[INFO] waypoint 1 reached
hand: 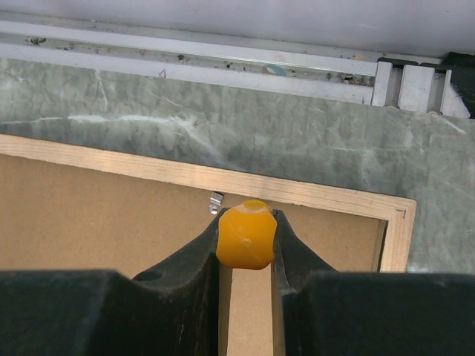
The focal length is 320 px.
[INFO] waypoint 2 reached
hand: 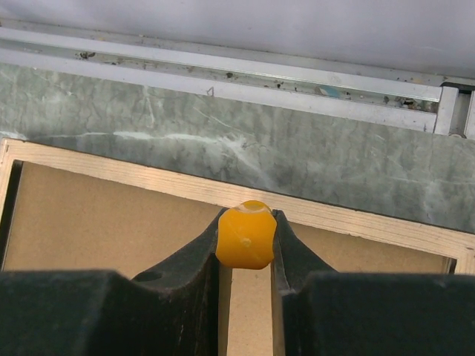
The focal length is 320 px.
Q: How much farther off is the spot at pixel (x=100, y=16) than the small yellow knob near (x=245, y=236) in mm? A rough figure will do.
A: About 172 mm.
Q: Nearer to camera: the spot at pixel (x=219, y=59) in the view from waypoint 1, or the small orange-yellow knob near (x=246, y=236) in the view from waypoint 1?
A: Looks like the small orange-yellow knob near (x=246, y=236) in the view from waypoint 1.
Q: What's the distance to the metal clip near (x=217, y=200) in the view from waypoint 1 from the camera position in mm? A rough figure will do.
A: 222 mm, roughly.
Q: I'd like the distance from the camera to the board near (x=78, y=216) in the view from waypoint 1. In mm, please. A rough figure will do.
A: It's roughly 249 mm from the lens.
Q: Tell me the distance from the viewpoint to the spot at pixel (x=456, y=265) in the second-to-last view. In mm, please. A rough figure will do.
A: 198 mm from the camera.
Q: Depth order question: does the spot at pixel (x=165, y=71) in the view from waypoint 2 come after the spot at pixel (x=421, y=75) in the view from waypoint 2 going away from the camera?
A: Yes
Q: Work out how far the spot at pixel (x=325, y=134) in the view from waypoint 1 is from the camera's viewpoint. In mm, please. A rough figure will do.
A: Approximately 217 mm.
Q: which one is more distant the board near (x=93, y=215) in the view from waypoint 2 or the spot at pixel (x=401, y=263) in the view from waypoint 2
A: The board near (x=93, y=215) in the view from waypoint 2 lies farther out.
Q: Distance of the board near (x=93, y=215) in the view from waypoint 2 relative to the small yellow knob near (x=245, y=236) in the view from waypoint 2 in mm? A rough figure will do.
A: Approximately 184 mm.
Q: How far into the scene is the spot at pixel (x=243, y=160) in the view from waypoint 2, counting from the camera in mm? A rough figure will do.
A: Roughly 223 mm.
